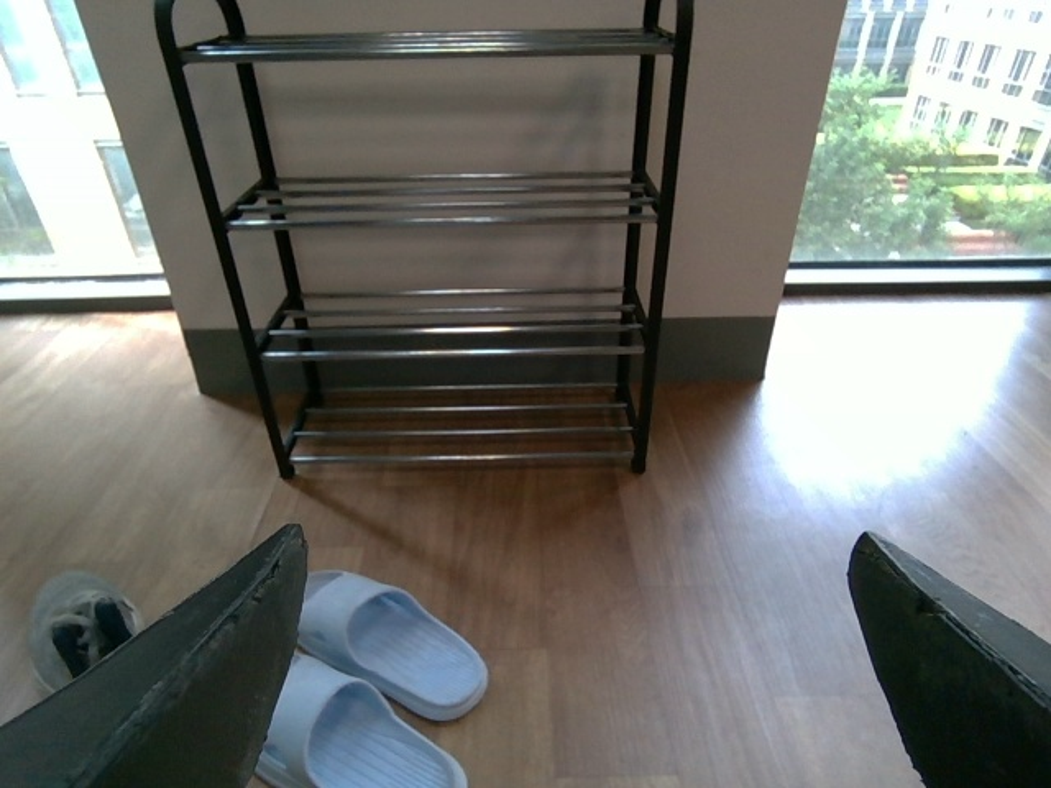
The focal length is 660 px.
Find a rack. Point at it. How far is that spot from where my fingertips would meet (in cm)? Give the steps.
Where the fingertips would meet: at (577, 548), depth: about 10.0 cm
Rack: at (468, 419), depth: about 99.9 cm
Ahead = object depth - fingertip depth = 99.9 - 10.0 = 89.9 cm
Right of the fingertips: about -9.4 cm
Down from the fingertips: about 0.4 cm
Total distance = sqrt(ahead^2 + right^2 + down^2) = sqrt(89.9^2 + (-9.4)^2 + 0.4^2) = 90.4 cm
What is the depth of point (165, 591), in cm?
72.2
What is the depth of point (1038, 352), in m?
1.177
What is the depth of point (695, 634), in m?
0.681
